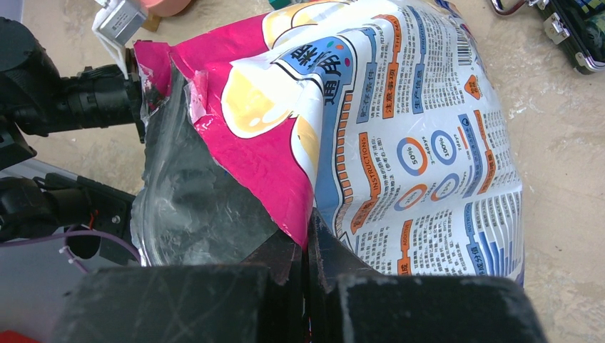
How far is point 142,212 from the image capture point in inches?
7.10

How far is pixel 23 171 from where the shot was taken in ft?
1.948

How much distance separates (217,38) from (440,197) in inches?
7.01

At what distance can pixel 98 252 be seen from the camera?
0.565 metres

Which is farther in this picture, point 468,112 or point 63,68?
point 63,68

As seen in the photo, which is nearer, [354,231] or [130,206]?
[354,231]

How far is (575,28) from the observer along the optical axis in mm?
305

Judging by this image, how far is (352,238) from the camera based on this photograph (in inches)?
7.40

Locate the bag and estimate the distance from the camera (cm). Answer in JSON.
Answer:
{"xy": [414, 143], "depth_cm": 20.0}

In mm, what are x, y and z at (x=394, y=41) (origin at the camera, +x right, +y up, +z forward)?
(49, 76, 174)

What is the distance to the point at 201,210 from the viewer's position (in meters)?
0.171

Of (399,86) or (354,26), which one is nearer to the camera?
(354,26)

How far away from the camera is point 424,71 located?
0.206 meters

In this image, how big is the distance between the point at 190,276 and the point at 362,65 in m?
0.147

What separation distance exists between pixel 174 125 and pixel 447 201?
19.3 cm

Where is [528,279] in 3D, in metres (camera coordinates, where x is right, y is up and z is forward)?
(0.265, -0.123, 0.368)

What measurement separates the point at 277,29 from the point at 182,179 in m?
0.097

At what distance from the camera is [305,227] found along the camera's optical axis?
0.104 metres
